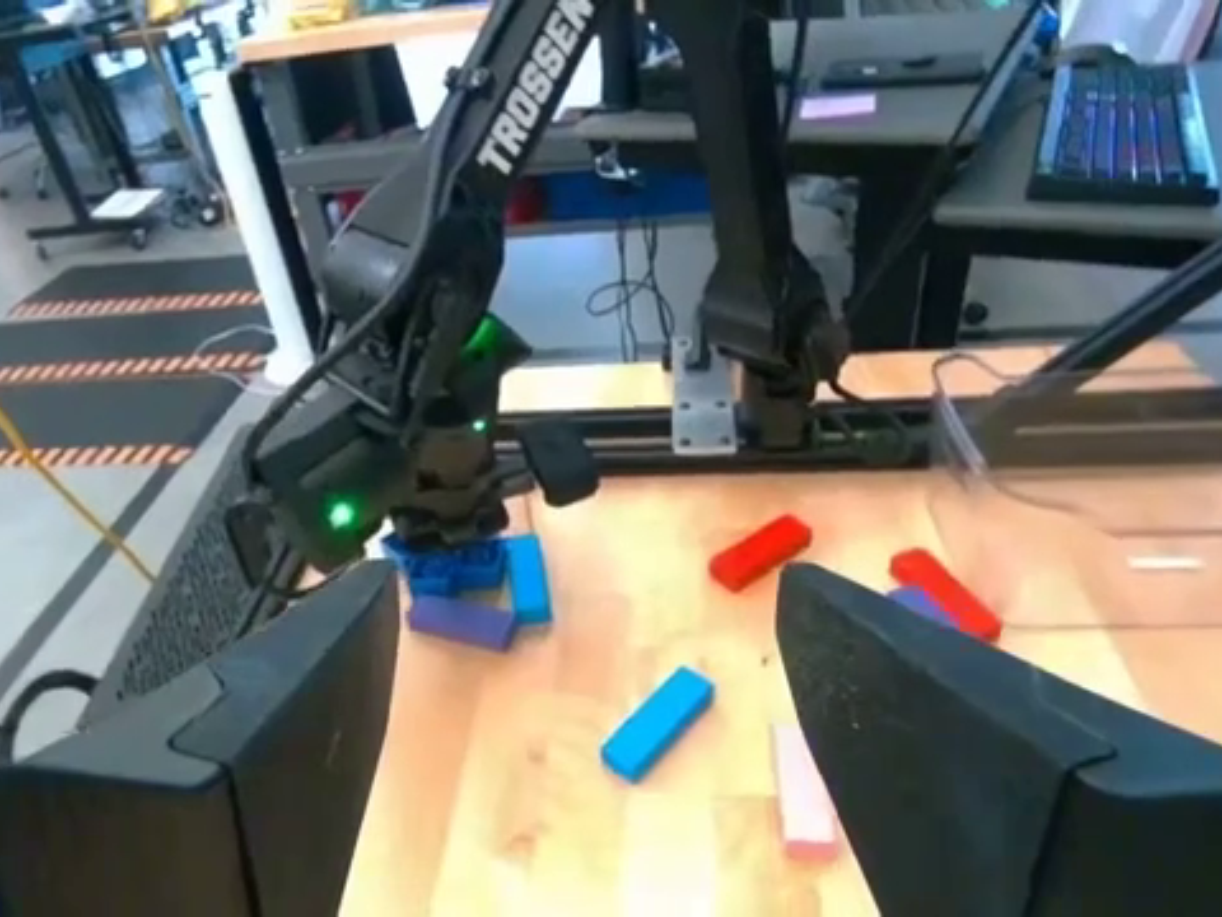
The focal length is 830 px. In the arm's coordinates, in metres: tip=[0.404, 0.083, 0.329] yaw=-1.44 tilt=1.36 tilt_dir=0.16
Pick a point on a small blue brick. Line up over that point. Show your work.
Small blue brick: at (683, 696)
Going straight down, the gripper lands: below the picture
Error right in the picture ~ 0.043 m
Error up in the picture ~ 0.252 m
Picture right, in the arm's axes = (cos(yaw), sin(yaw)) = (cos(-1.44), sin(-1.44)) = (0.130, -0.991)
Picture up, in the arm's axes = (-sin(yaw), cos(yaw)) = (0.991, 0.130)
Move = error right * picture right + error up * picture up = 0.043 * (0.130, -0.991) + 0.252 * (0.991, 0.130) = (0.255, -0.010) m
Target = tip + move = (0.404, 0.083) + (0.255, -0.010) = (0.659, 0.073) m
Distance to move = sqrt(0.255**2 + (-0.010)**2) = 0.255 m
Lined up before the move (within 0.02 m)? 0.255 >= 0.02, so no
